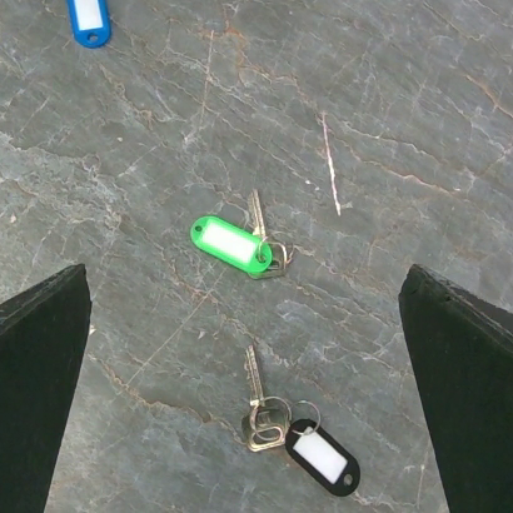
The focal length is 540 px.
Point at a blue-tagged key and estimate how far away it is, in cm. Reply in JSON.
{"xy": [88, 13], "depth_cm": 32.5}
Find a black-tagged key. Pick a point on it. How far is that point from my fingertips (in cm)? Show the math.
Where the fingertips would meet: pixel (244, 275), depth: about 15.0 cm
Black-tagged key: pixel (320, 456), depth: about 28.2 cm
Ahead = object depth - fingertip depth = 28.2 - 15.0 = 13.2 cm
Right of the fingertips: about 3.9 cm
Down from the fingertips: about 11.0 cm
Total distance = sqrt(ahead^2 + right^2 + down^2) = sqrt(13.2^2 + 3.9^2 + 11.0^2) = 17.6 cm
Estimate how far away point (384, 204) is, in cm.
34.0
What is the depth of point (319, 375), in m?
0.300
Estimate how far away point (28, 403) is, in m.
0.107
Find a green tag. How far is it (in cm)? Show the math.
Position in the image: (224, 240)
Edges: (194, 225), (270, 264)
Span in the image = sqrt((270 - 194)^2 + (264 - 225)^2) = 85 px
Actual span: about 4.8 cm
Depth = focal length * actual span / span in the image = 540 * 4.8 / 85 = 30.5 cm
